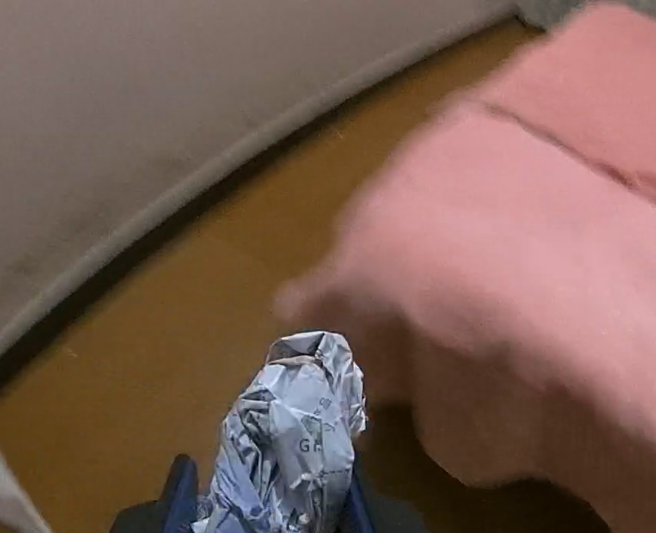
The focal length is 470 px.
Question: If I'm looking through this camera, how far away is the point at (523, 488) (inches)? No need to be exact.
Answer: About 26 in from the camera.

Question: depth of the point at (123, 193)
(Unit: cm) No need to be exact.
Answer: Close to 87 cm.

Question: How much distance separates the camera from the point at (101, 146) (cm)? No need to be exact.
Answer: About 78 cm.

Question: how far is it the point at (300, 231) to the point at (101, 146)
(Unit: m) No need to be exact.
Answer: Estimated: 0.47 m.

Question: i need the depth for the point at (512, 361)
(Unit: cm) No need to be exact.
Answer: The camera is 35 cm from the point at (512, 361).

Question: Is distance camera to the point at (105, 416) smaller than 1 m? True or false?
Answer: True

